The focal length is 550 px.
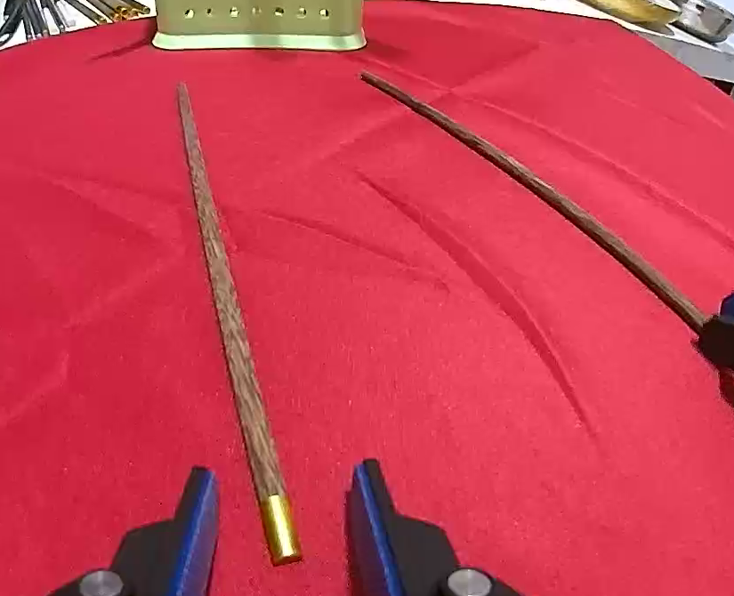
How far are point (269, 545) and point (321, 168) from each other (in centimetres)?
15.8

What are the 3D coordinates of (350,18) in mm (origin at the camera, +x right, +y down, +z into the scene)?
(-5, -182, 324)

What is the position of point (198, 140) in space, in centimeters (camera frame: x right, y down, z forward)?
(-7.4, -7.3, 23.5)

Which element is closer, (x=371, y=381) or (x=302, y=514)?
(x=302, y=514)

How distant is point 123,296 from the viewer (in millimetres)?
164

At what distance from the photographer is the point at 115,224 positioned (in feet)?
0.616

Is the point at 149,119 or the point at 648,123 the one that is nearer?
the point at 149,119

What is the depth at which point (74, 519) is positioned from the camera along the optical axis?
0.366ft

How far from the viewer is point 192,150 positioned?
223mm

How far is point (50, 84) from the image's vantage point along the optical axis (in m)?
0.274

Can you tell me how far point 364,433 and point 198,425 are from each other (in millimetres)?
44

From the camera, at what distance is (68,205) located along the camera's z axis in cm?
19.3

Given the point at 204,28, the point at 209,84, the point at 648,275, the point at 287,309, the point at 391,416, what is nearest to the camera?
the point at 391,416

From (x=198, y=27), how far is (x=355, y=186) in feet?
0.614

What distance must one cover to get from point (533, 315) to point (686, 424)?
0.067 metres

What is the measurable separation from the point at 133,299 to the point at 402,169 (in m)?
0.128

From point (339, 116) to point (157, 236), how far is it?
0.396 ft

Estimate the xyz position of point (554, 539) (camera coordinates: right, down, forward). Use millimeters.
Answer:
(51, 61, 127)

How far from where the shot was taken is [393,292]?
0.594 ft

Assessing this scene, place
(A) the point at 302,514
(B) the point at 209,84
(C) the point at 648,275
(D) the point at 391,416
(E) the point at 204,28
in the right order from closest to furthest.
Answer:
(A) the point at 302,514
(D) the point at 391,416
(C) the point at 648,275
(B) the point at 209,84
(E) the point at 204,28

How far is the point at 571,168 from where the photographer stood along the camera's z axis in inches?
10.36

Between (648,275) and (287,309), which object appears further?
(648,275)

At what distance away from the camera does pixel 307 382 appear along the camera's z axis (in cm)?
15.1
